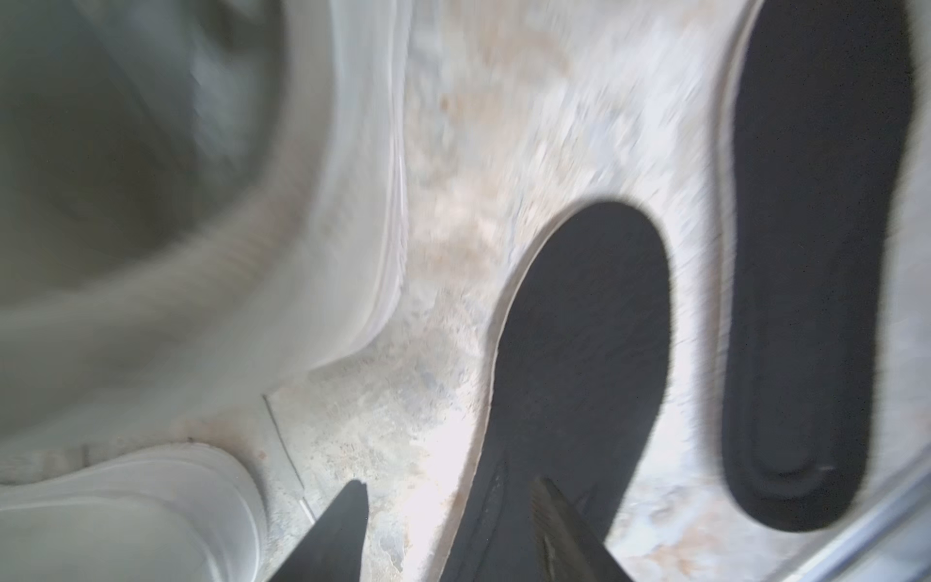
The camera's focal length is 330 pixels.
**Question:** Calculate the end-effector-frame translation, excluding approach, that aligns the gripper with the shoe at (x=160, y=514).
**Answer:** 11.0 centimeters to the left, 3.3 centimeters down.

**Question:** I need the approach-axis distance from the fingertips to the shoe at (x=160, y=514).
**Answer:** 1.4 centimeters.

